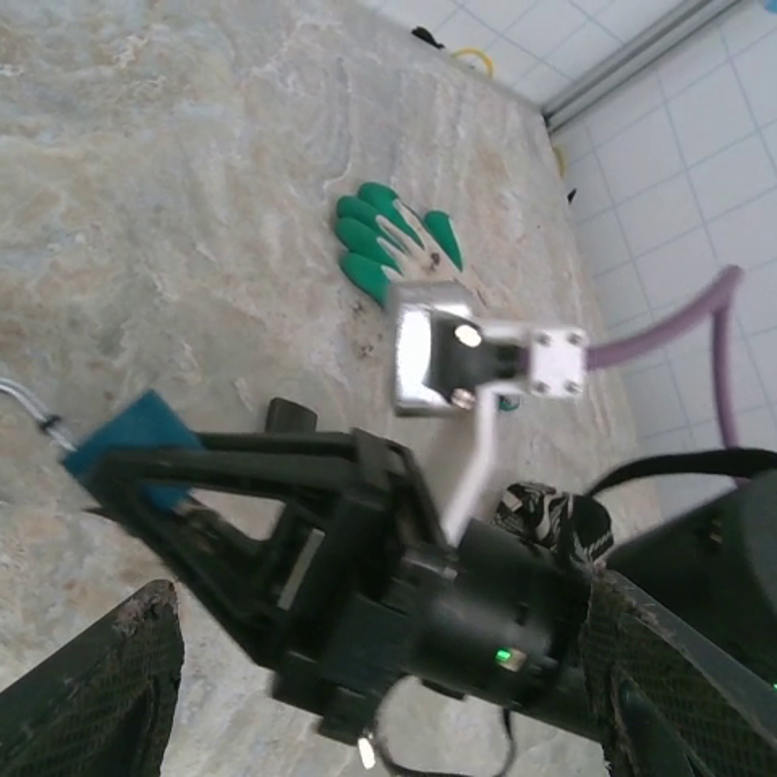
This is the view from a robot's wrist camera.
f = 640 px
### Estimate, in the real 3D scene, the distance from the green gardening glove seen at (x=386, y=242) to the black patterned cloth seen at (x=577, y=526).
Approximately 289 mm.

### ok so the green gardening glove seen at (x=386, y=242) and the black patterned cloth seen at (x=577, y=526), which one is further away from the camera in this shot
the black patterned cloth

